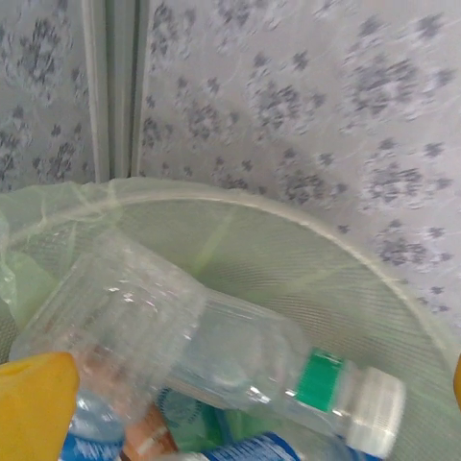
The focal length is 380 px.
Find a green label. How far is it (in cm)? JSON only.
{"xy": [317, 384], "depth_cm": 18.5}
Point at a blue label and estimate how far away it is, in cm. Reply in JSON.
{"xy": [268, 442], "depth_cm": 18.7}
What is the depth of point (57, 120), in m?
0.33
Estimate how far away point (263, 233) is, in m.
0.21
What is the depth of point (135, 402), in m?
0.17
